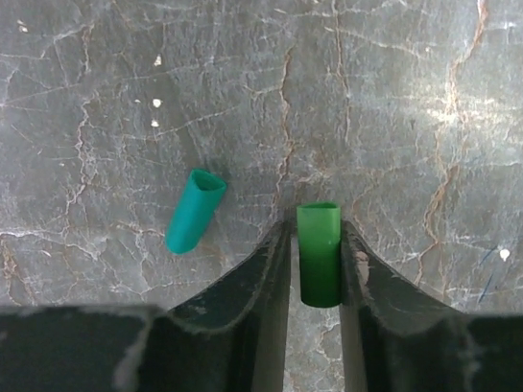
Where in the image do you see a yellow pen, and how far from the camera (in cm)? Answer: I don't see any yellow pen in this image.
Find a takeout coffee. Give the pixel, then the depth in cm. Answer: I can't find the takeout coffee in this picture.
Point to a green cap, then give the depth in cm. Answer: x=320, y=258, 12.2 centimetres
